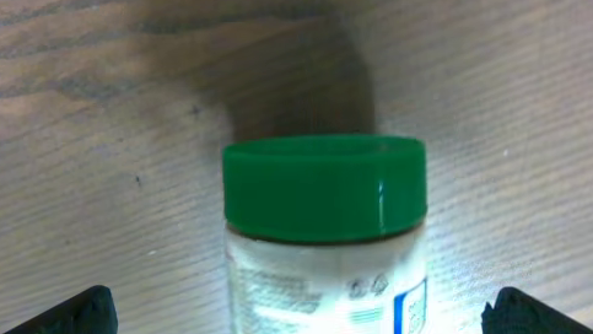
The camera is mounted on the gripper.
camera range gap the point at (95,55) over the point at (333,273)	5.7 cm
lens-to-point at (402,111) distance	16.5 cm
the point at (220,130) range from camera	16.5 cm
depth at the point at (592,89)	16.5 cm
camera depth of the point at (481,58)	16.2 cm
